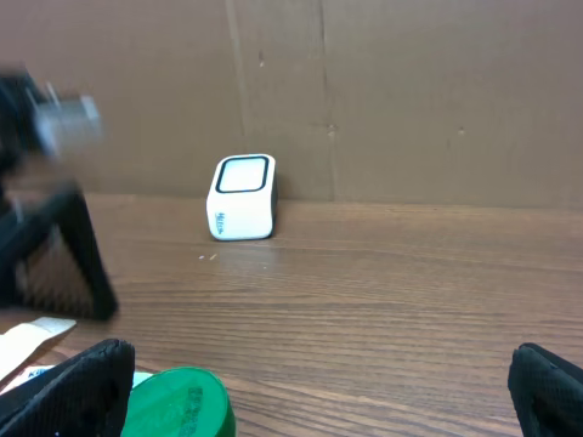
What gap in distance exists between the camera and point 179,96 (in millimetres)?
676

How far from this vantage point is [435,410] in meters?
0.28

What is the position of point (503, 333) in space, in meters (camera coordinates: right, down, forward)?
(0.193, 0.104, 0.342)

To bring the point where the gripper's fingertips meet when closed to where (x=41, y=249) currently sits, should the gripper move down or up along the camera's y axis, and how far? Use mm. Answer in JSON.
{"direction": "up", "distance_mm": 19}

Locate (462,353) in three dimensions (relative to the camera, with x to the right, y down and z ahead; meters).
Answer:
(0.147, 0.116, 0.327)

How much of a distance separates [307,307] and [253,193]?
0.20 m

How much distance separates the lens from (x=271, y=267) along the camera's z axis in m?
0.49

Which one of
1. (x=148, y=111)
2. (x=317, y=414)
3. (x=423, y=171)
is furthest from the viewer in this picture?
(x=148, y=111)

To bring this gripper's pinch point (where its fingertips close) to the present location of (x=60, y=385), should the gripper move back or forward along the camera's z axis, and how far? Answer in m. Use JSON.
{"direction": "back", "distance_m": 0.020}

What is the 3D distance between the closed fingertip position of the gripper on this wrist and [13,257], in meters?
0.17

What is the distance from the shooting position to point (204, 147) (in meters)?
0.70

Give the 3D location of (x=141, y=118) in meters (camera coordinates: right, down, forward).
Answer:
(-0.265, -0.179, 0.722)

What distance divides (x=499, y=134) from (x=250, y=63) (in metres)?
0.38

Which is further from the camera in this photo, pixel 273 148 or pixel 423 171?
pixel 273 148

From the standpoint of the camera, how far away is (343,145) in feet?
2.01

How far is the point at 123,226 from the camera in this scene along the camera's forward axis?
65.6 centimetres

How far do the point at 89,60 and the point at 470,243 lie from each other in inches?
27.20

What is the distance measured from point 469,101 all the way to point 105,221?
1.965ft

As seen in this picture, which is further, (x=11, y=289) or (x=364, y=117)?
(x=364, y=117)

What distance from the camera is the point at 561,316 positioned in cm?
35.0

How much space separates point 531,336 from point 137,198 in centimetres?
68.4

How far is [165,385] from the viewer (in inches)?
9.10

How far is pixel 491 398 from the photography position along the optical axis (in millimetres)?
283

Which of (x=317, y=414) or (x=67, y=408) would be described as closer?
(x=67, y=408)

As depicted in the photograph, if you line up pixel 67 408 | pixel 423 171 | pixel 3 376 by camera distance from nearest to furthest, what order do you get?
1. pixel 67 408
2. pixel 3 376
3. pixel 423 171

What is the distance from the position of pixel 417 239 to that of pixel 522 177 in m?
0.19

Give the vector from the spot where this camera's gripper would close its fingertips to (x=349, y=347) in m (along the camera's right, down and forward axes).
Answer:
(0.045, 0.082, 0.257)
